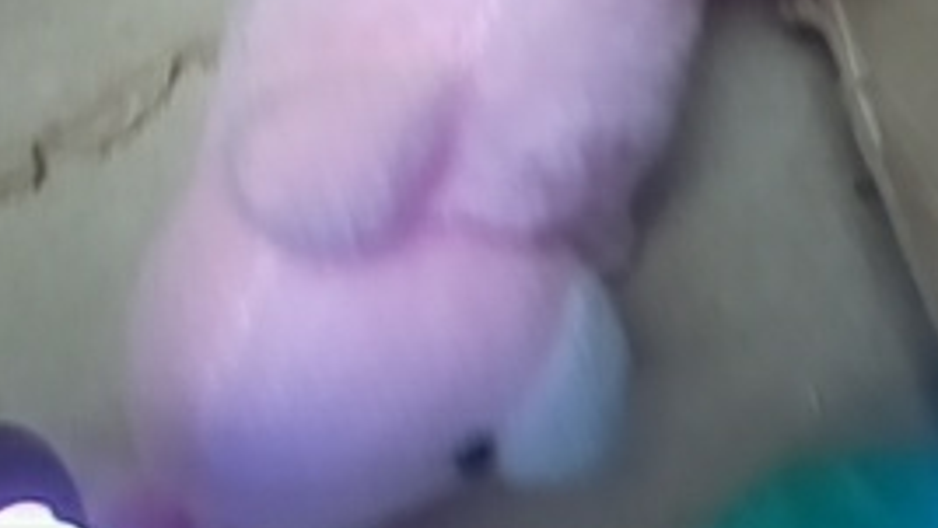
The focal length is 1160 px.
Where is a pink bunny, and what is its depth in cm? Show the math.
Pixel: (372, 305)
Edge pixels: (240, 4), (632, 197)
Span in pixels = sqrt((632 - 240)**2 + (197 - 4)**2) = 437 px
True span ~ 3.4 cm
Depth = focal length * true span / span in pixels = 1160 * 3.4 / 437 = 9.0 cm
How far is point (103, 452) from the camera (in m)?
0.112
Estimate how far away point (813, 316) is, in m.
0.112
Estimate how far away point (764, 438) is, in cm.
11.1
